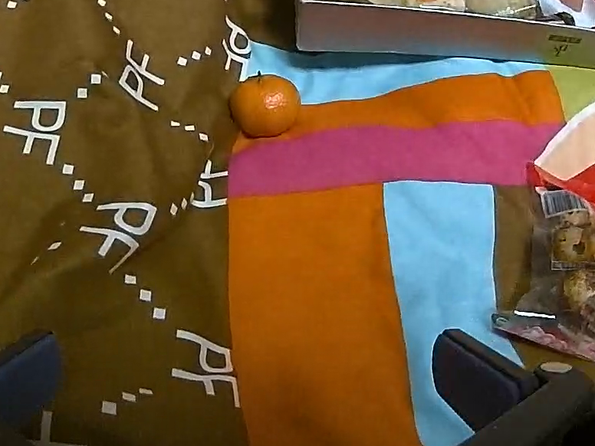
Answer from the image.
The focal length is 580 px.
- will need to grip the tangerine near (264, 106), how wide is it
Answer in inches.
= 1.5
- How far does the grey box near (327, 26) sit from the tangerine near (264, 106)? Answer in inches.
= 2.6
